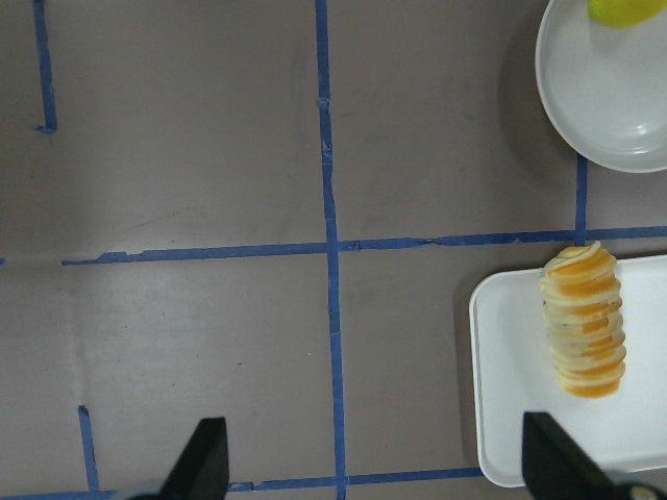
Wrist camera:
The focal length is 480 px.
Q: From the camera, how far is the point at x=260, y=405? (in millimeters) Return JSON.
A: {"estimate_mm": 474}
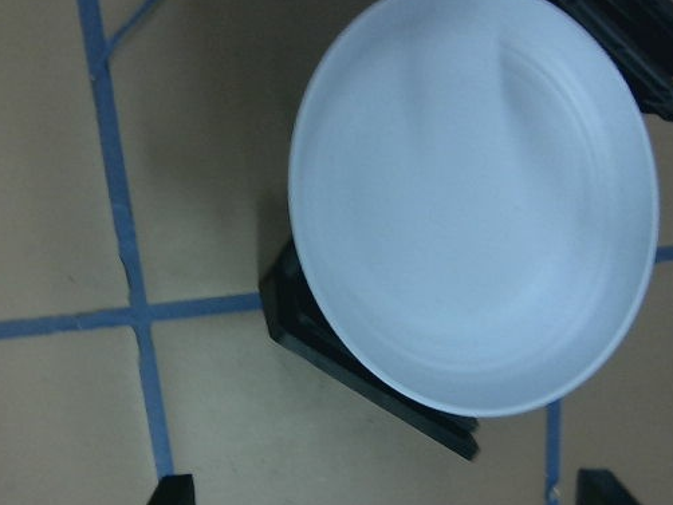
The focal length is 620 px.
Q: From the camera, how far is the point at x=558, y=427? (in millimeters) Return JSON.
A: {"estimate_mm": 400}
